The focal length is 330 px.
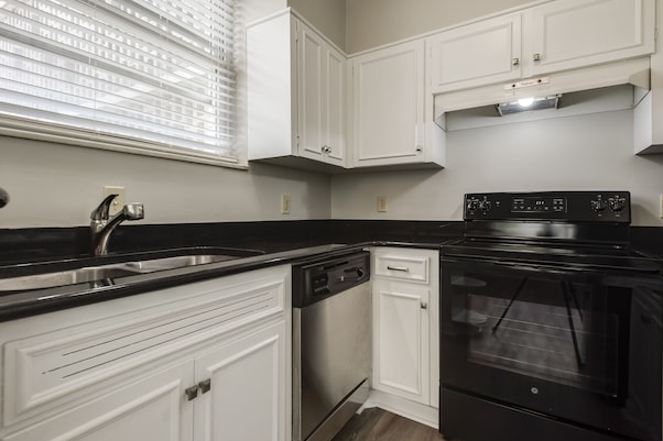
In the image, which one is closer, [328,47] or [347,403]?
[347,403]

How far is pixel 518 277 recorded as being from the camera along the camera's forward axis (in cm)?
148

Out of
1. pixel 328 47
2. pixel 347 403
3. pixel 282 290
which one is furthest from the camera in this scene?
pixel 328 47

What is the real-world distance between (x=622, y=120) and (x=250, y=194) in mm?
2102

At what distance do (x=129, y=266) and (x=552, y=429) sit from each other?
186cm

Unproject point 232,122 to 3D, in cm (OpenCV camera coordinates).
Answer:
(-58, -58, 193)

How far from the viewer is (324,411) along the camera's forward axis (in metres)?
1.47

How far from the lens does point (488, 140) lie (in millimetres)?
2134

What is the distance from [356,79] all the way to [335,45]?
258mm

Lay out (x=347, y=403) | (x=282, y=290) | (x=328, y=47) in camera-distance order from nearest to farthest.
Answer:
1. (x=282, y=290)
2. (x=347, y=403)
3. (x=328, y=47)

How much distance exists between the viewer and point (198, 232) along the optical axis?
164 cm

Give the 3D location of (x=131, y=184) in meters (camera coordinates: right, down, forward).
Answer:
(-0.85, -0.15, 1.38)

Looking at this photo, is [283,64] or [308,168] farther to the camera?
[308,168]

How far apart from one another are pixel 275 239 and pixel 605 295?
1.60 m

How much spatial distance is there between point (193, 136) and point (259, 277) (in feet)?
3.18

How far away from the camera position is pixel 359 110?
2.27 meters

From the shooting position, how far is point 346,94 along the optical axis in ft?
7.55

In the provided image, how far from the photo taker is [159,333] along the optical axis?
0.85m

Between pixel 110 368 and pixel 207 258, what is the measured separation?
2.51ft

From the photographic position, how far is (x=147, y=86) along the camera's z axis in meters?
1.49

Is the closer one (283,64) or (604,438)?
(604,438)

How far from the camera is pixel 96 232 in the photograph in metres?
1.19

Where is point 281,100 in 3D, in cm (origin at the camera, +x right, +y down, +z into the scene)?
(-28, -66, 181)
